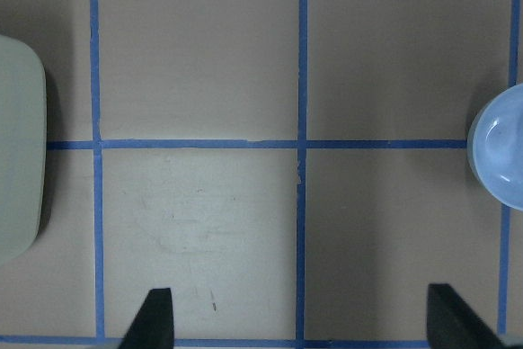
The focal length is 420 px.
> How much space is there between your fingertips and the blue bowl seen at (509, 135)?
416 millimeters.
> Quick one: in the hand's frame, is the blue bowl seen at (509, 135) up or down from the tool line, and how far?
33 millimeters up.
